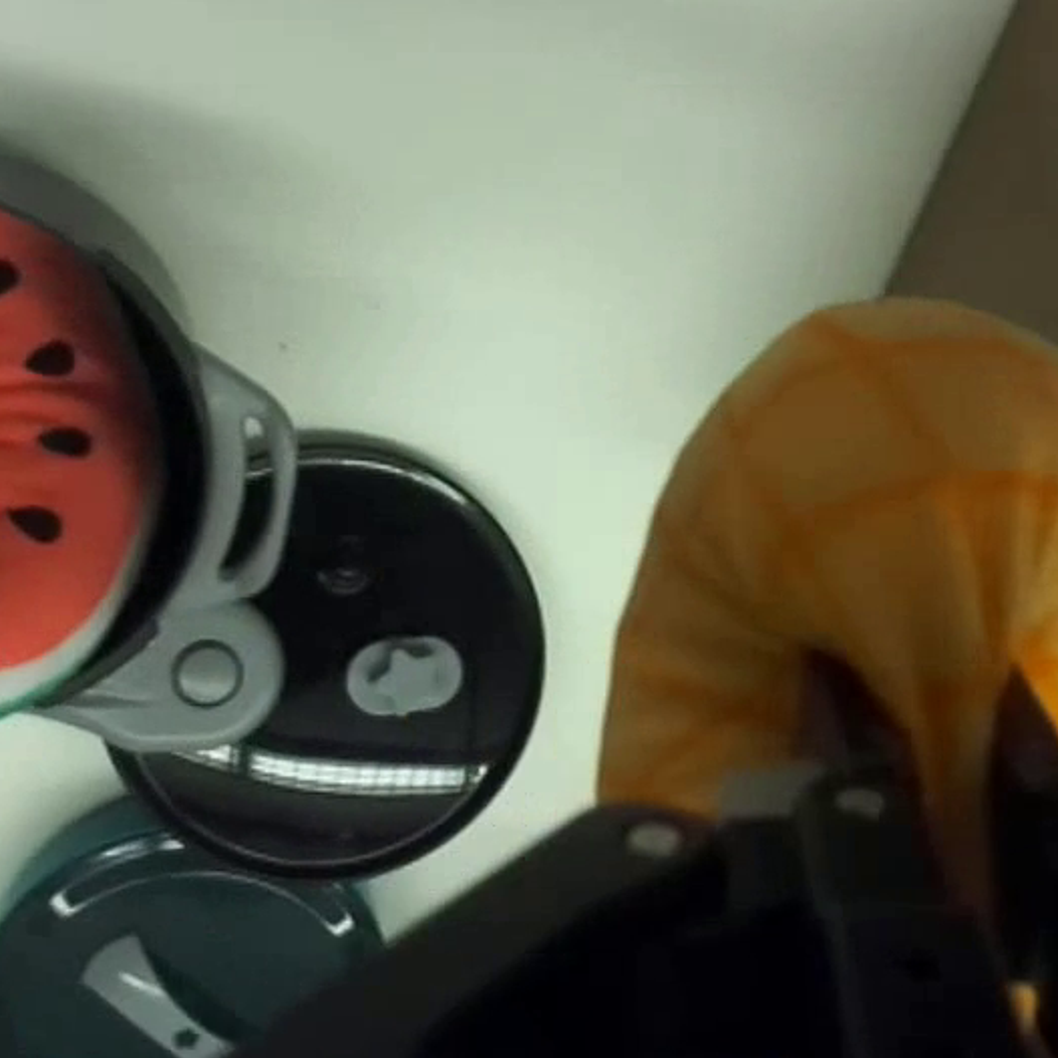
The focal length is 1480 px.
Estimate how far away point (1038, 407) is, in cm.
16.8
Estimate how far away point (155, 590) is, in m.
0.316
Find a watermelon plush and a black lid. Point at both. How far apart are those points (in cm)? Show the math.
Watermelon plush: pixel (27, 473), depth ~ 30.5 cm
Black lid: pixel (403, 608), depth ~ 39.7 cm
Offset in the image plane ~ 7.1 cm
Depth offset = 39.7 - 30.5 = 9.2 cm
Straight-line distance = sqrt(offset in the image plane**2 + depth offset**2) = sqrt(7.1**2 + 9.2**2) = 11.6 cm
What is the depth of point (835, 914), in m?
0.104
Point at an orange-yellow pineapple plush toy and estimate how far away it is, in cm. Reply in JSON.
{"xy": [904, 527], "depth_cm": 15.9}
